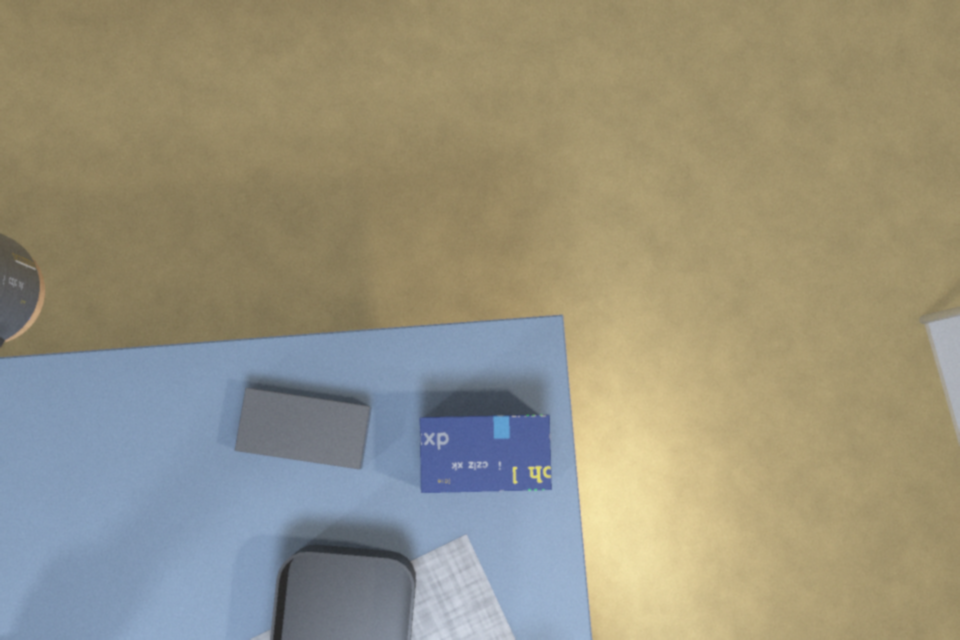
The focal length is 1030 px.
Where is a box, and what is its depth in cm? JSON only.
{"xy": [485, 453], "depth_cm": 90.4}
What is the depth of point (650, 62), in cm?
184.9
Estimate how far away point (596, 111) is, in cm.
183.5
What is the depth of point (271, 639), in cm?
89.3
